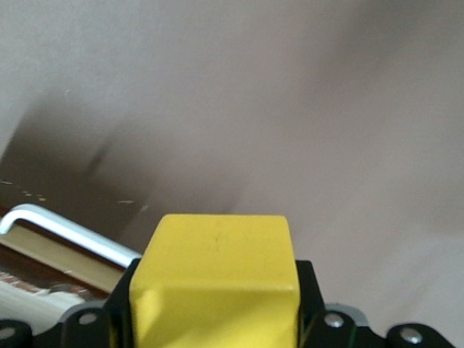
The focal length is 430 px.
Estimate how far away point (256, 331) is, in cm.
12.9
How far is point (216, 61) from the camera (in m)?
0.481
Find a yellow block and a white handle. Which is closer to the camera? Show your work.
Yellow block: at (217, 292), depth ≈ 12.8 cm
White handle: at (36, 215), depth ≈ 36.3 cm
Comparison: 12.8 < 36.3
Closer: yellow block
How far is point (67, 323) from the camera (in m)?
0.112
